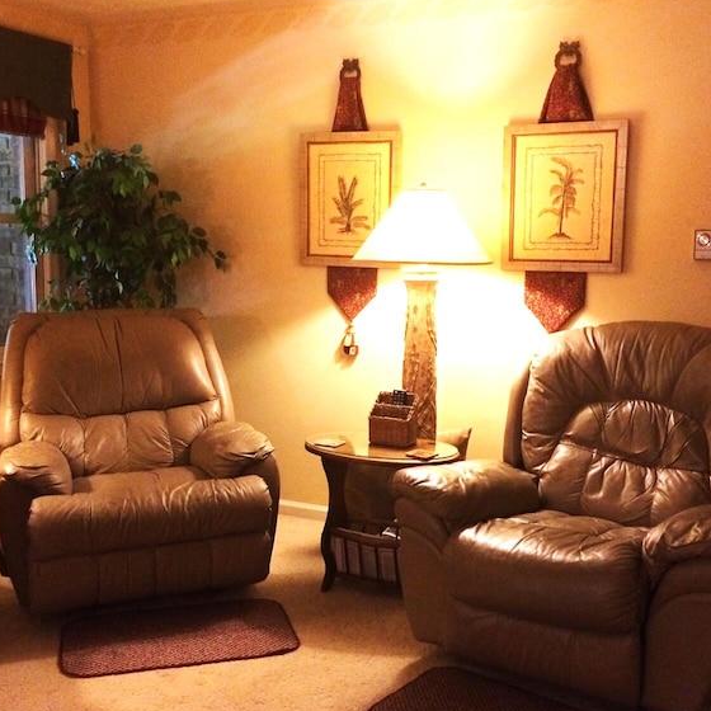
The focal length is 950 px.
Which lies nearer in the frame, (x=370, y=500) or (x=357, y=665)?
(x=357, y=665)

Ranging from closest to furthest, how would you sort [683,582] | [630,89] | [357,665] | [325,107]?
1. [683,582]
2. [357,665]
3. [630,89]
4. [325,107]

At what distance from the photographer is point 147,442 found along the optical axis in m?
3.61

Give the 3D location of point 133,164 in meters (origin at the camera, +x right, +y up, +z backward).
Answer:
(-0.97, 0.84, -4.18)

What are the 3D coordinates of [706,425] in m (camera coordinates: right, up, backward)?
(1.12, -0.23, -3.02)

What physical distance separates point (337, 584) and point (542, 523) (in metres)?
0.96

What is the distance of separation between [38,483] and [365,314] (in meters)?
1.60

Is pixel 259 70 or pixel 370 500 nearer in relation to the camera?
pixel 370 500

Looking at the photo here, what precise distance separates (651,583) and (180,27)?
128 inches

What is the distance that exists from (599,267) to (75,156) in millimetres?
2360

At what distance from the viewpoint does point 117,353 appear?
3708 millimetres

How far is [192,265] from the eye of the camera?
14.8 ft

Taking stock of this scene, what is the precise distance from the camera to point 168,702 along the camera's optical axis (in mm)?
2643

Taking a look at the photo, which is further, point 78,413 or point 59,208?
point 59,208

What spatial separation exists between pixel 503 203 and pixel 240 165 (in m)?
1.29

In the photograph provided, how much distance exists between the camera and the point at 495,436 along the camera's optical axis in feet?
12.8

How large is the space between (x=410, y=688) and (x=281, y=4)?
114 inches

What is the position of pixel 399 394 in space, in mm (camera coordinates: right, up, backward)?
(162, -143, -3502)

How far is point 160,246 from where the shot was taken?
4.23m

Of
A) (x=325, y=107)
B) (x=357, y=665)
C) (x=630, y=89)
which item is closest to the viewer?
(x=357, y=665)

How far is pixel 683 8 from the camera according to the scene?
334cm

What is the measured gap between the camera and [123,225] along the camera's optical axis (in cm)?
425

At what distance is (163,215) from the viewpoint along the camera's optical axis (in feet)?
14.8
